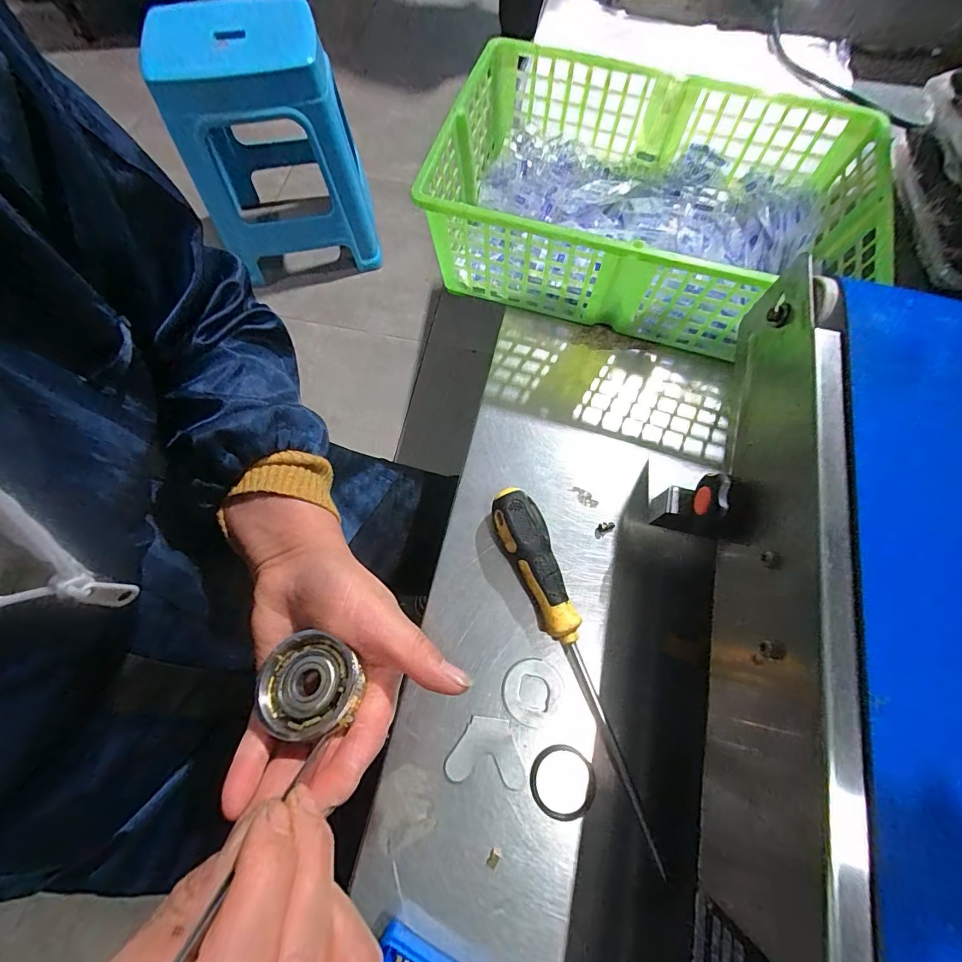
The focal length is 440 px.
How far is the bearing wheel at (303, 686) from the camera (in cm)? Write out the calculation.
Opposite edges: (309, 629), (309, 743)
Physical size ≈ 5.7 cm
Size in pixels = 743 − 629 = 114 px
Depth = focal length × physical size / size in pixels = 440 × 5.7 / 114 = 22.0 cm
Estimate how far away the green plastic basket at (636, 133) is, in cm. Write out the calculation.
Opposite edges: (414, 179), (892, 271)
Physical size ≈ 43.1 cm
Size in pixels = √((892 − 414)² + (271 − 179)²) = 487 px
Depth = focal length × physical size / size in pixels = 440 × 43.1 / 487 = 38.9 cm
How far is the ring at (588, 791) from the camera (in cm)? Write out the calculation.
Opposite edges: (563, 744), (563, 822)
Physical size ≈ 5.0 cm
Size in pixels = 822 − 744 = 78 px
Depth = focal length × physical size / size in pixels = 440 × 5.0 / 78 = 28.2 cm
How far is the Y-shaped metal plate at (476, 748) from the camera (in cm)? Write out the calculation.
Opposite edges: (443, 769), (525, 769)
Physical size ≈ 5.3 cm
Size in pixels = 525 − 443 = 82 px
Depth = focal length × physical size / size in pixels = 440 × 5.3 / 82 = 28.4 cm
